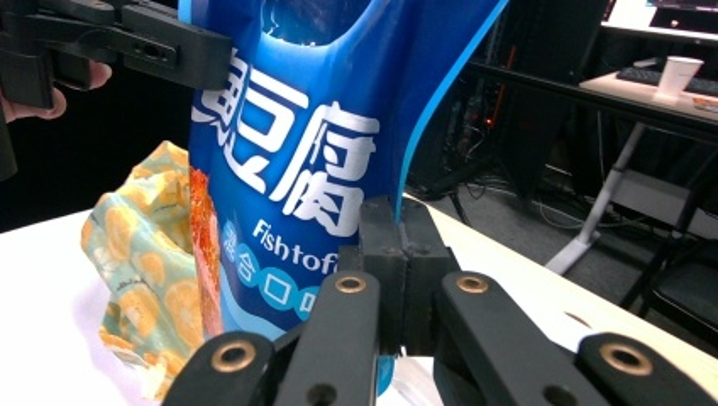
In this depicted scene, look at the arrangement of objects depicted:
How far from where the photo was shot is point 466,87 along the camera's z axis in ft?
5.736

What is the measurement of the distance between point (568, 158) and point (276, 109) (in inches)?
83.49

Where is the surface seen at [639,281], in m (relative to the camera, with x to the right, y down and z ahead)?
(0.691, 0.196, 0.898)

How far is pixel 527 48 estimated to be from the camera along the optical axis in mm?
1813

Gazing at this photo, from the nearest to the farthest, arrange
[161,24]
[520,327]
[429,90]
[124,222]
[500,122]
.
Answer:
[520,327] < [429,90] < [161,24] < [124,222] < [500,122]

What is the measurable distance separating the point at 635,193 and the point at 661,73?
0.451m

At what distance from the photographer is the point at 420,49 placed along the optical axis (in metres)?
0.090

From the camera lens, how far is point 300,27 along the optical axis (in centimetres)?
11.8

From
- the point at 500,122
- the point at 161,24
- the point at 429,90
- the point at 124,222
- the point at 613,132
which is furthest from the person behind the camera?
the point at 500,122

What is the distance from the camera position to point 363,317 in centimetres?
6.2

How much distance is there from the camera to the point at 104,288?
397mm

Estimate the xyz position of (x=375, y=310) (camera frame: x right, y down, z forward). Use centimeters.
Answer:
(0.3, 1.9, 6.3)

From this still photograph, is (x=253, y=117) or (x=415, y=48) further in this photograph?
(x=253, y=117)

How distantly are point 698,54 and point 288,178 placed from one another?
1731 millimetres

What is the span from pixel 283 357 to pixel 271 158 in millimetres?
85

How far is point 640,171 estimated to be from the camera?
4.784 ft

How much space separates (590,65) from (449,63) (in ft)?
5.253

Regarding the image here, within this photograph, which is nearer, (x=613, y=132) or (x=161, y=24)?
(x=161, y=24)

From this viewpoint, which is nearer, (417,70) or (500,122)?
(417,70)

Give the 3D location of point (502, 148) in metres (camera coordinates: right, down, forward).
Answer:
(0.793, -0.300, 2.028)

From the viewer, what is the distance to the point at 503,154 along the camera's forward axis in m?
1.988

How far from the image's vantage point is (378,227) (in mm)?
90

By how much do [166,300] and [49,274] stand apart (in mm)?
228
